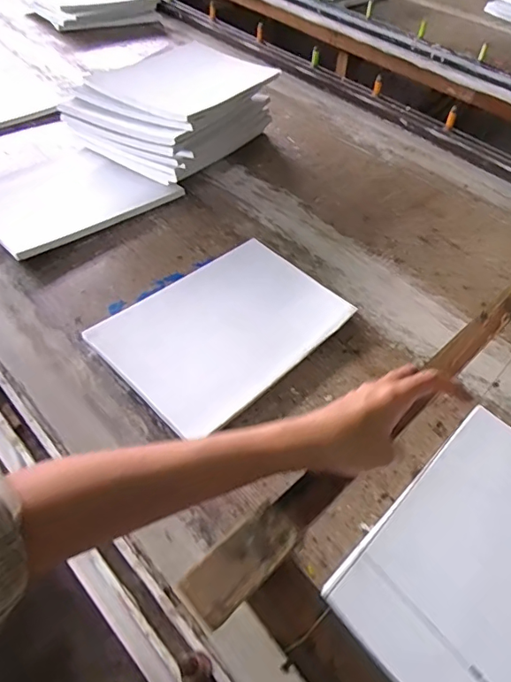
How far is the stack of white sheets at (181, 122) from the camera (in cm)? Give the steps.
Opposite edges: (79, 137), (278, 70)
Physical size ≈ 37.5 cm
Size in pixels = √((278 − 79)² + (137 − 70)²) = 210 px
Focal length ≈ 500 px
Depth = focal length × physical size ÷ size in pixels = 500 × 37.5 ÷ 210 = 89.3 cm
